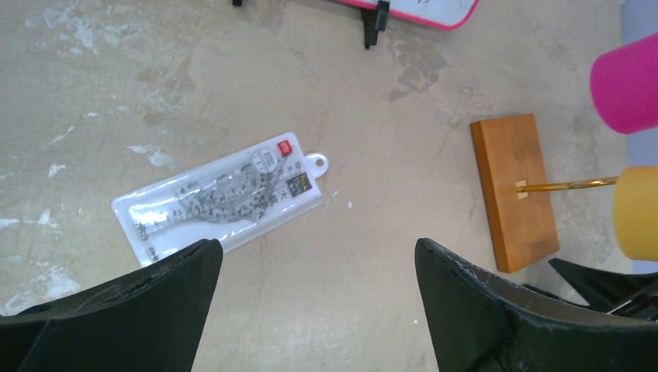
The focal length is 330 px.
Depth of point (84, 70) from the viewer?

10.6 in

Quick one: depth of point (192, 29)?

12.2 in

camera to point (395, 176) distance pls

15.8 in

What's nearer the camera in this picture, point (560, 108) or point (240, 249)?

point (240, 249)

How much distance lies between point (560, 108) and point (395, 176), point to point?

14.9 in

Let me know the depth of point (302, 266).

13.4 in

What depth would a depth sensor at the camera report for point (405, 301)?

15.5 in

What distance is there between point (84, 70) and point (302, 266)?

10.1 in

